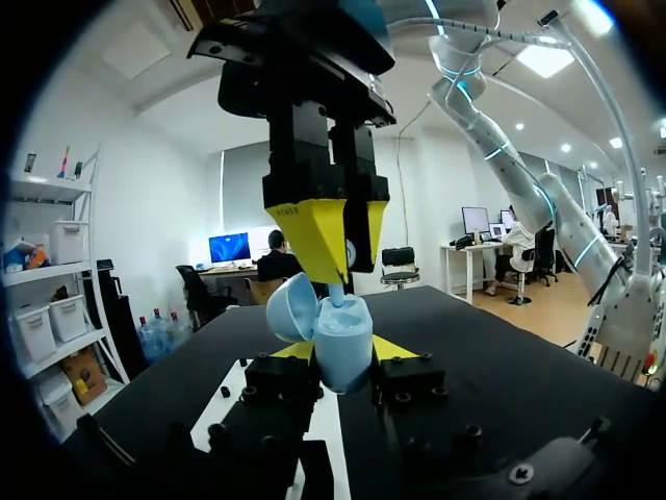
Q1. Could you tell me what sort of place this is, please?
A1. It looks like a bright indoor office or robotics lab with white walls and desks.

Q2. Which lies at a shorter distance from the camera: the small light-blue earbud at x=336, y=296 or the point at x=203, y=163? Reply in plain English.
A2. Closer: the small light-blue earbud at x=336, y=296

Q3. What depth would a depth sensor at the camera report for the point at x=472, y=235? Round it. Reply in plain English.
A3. About 7 ft.

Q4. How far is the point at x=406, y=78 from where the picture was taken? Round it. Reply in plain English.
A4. About 5 ft from the camera.

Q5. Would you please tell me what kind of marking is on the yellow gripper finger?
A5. It has a line of small dark printed characters near its top edge.

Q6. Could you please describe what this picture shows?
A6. A robot gripper with yellow fingertips is at a small, open light-blue case held above a black table, with a white robot arm, shelves and people at computers in the background.

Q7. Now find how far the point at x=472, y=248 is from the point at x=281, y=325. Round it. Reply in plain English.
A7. Straight line: 8 ft.

